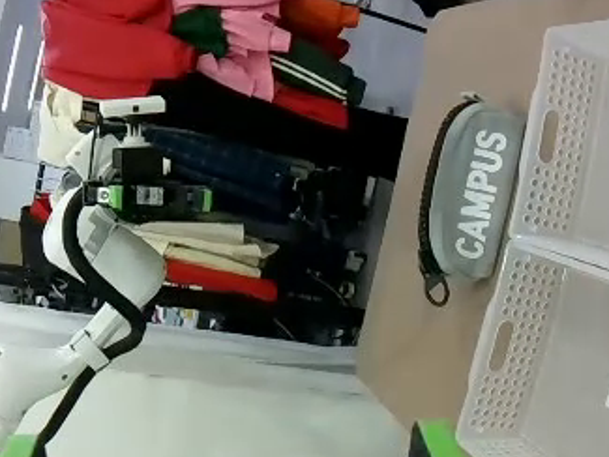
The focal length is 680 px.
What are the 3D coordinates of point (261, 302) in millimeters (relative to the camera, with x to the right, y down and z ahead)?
(-136, 236, 2160)

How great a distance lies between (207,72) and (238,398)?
0.960m

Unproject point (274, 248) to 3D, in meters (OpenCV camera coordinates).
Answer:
(-0.092, 0.060, 2.095)

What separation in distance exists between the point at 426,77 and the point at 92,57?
1.106 metres

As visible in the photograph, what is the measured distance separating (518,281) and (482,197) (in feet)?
0.524

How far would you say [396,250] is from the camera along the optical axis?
102.2 centimetres

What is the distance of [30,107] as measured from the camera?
6.455m

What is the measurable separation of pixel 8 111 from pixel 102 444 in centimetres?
520.2

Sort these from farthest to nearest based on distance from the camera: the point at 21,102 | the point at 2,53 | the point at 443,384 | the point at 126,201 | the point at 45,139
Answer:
the point at 21,102, the point at 2,53, the point at 45,139, the point at 443,384, the point at 126,201

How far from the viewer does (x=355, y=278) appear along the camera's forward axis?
3235mm

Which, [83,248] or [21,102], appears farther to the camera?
[21,102]

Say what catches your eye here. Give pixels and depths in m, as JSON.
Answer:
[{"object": "pouch", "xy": [478, 190], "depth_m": 0.775}, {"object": "baskets", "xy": [499, 371], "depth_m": 0.651}]

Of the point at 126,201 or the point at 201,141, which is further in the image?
the point at 201,141

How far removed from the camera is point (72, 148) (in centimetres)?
188.1

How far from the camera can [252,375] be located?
2112 mm

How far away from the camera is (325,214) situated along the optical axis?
357.0cm

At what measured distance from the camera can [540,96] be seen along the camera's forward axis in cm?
62.9

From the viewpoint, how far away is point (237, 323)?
258.5 centimetres
